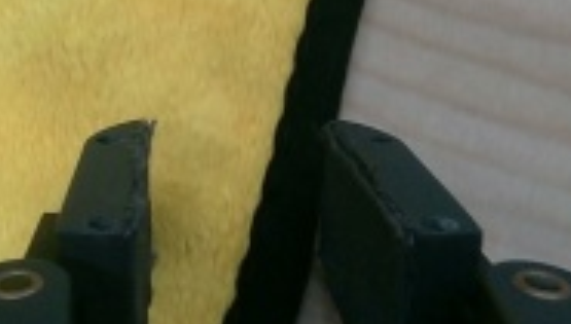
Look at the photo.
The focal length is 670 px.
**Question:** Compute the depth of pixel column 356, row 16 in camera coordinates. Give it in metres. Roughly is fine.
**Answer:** 0.13 m

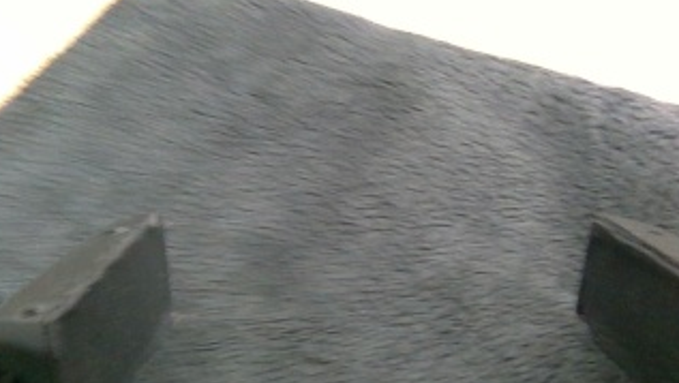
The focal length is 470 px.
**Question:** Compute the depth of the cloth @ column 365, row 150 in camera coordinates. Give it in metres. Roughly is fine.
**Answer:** 0.15 m

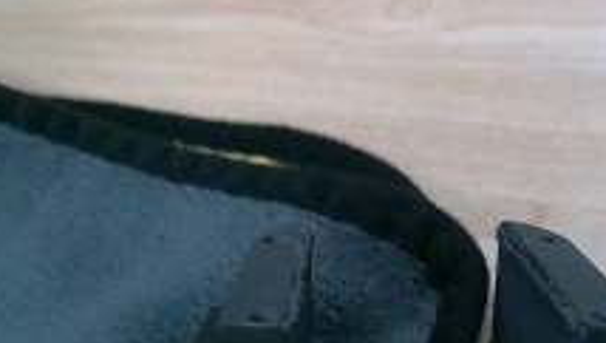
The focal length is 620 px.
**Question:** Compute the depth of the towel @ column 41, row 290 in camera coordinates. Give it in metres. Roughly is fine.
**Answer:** 0.14 m

